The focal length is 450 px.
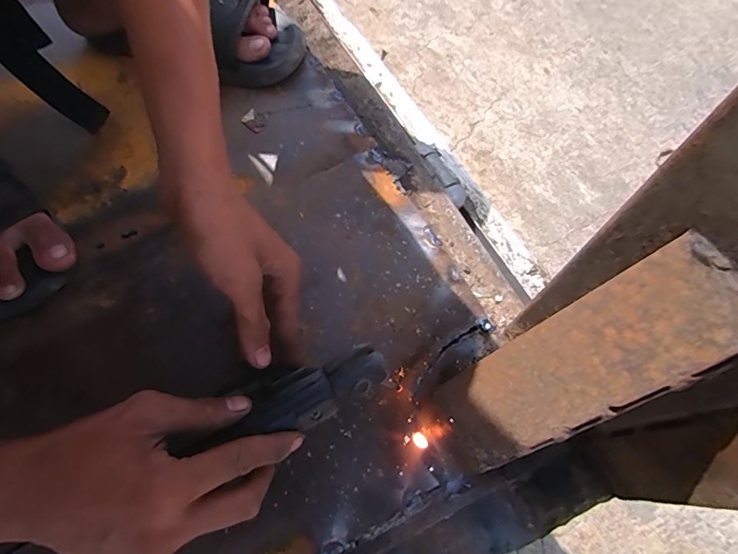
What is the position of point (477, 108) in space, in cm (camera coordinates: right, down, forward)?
(48.5, -76.4, 208.1)

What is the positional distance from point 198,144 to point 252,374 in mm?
171

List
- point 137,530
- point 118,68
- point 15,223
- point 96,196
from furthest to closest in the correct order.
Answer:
point 118,68
point 96,196
point 15,223
point 137,530

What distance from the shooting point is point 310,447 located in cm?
33.5

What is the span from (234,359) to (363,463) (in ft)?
0.417

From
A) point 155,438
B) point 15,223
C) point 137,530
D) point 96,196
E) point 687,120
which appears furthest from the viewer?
point 687,120

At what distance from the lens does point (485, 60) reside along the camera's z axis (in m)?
2.192

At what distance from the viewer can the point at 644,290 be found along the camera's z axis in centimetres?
19.7

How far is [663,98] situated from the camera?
2.145 metres

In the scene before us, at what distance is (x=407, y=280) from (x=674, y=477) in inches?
8.59

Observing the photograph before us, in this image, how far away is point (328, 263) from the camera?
399 mm

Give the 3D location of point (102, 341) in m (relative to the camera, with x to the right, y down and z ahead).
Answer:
(-0.224, 0.054, 0.361)

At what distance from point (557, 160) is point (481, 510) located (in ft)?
6.186

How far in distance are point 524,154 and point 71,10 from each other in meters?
1.817

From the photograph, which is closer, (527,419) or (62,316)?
(527,419)

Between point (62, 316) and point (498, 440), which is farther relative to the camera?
point (62, 316)

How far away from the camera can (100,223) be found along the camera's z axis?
409 millimetres

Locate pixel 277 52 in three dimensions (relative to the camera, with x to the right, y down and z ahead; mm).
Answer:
(-101, -244, 483)

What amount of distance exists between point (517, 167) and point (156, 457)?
1.965 metres

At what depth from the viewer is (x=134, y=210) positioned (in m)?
0.415

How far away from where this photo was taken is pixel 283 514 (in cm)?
31.6

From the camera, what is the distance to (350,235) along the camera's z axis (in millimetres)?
413

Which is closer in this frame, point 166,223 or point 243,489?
point 243,489
